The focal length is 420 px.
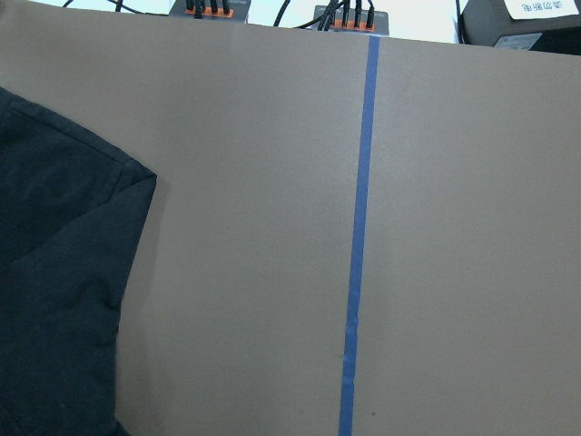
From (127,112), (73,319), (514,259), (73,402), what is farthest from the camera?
(127,112)

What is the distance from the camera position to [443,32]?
531 millimetres

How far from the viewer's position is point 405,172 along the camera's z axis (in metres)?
0.378

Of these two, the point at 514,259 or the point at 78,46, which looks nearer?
the point at 514,259

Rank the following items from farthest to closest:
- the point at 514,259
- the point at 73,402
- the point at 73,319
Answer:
1. the point at 514,259
2. the point at 73,319
3. the point at 73,402

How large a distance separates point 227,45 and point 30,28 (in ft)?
0.646

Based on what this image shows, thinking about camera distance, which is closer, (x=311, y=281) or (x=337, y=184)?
(x=311, y=281)

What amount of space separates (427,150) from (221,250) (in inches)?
8.12

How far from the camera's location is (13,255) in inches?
13.93

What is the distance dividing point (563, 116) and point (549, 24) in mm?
141

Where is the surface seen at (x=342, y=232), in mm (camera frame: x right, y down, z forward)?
(44, 13, 362)

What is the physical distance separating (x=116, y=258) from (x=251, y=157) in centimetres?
14.4

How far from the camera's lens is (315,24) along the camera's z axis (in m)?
0.492

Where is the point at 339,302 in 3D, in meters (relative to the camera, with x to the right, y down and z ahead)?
(0.040, 0.070, 0.345)

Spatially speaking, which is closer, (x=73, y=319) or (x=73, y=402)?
(x=73, y=402)

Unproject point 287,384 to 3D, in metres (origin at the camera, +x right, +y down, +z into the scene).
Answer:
(-0.003, 0.131, 0.327)

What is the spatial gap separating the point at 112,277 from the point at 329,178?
0.201m

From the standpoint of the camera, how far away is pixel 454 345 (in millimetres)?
337

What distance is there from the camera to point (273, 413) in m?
0.321

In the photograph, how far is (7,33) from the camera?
0.412 m

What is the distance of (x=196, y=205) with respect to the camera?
36.8 centimetres

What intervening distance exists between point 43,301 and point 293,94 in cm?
28.1

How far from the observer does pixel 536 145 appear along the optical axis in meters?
0.387
